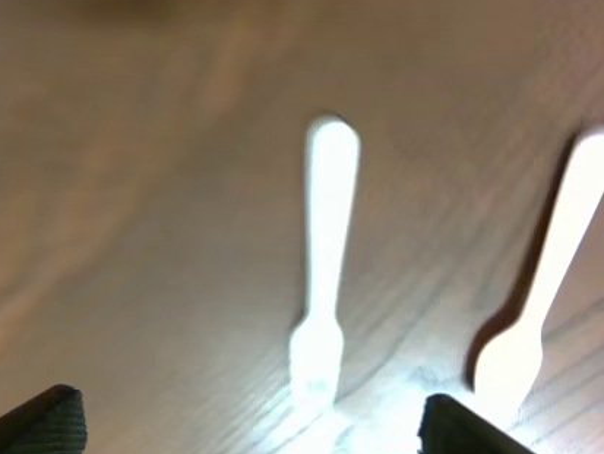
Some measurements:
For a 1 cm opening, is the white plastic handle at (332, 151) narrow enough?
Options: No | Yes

No

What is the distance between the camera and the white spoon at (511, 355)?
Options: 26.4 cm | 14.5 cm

26.4 cm

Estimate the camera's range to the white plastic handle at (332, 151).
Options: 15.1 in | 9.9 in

9.9 in

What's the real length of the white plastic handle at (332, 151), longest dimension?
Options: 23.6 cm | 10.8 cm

10.8 cm

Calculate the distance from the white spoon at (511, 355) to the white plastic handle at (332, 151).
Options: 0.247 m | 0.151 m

0.151 m

